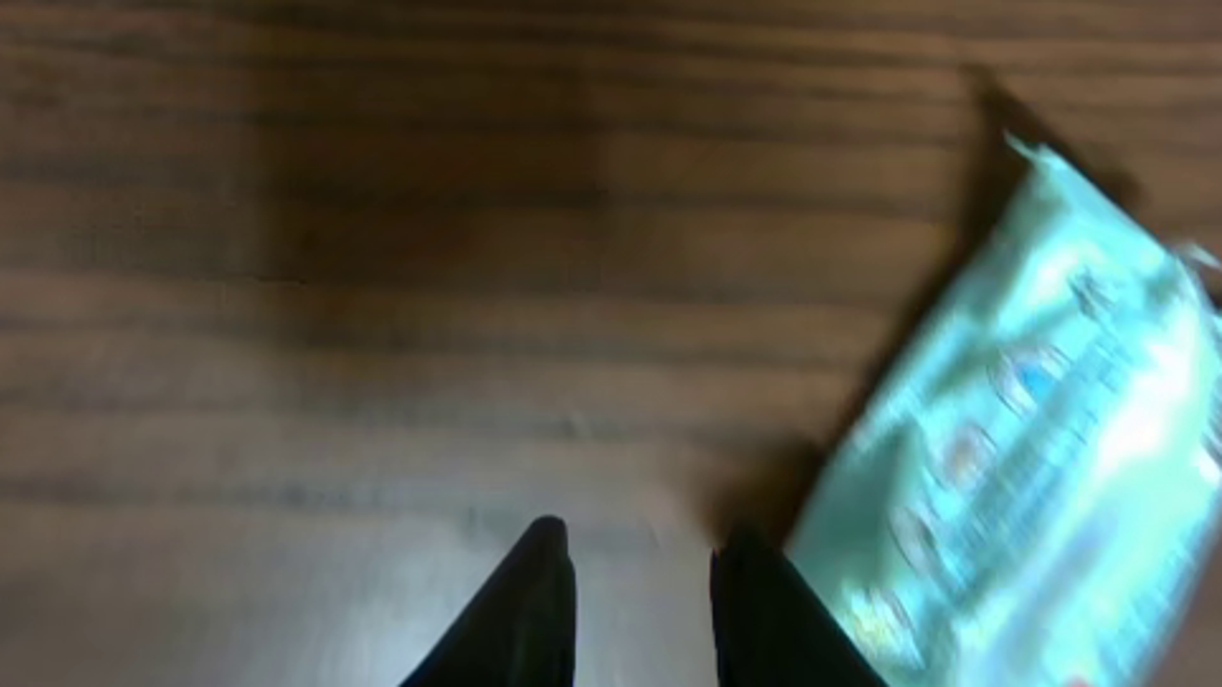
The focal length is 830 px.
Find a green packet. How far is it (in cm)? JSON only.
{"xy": [1012, 523], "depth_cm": 13.6}
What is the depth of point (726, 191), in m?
0.145
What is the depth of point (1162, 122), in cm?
16.7
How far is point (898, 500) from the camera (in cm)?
13.8
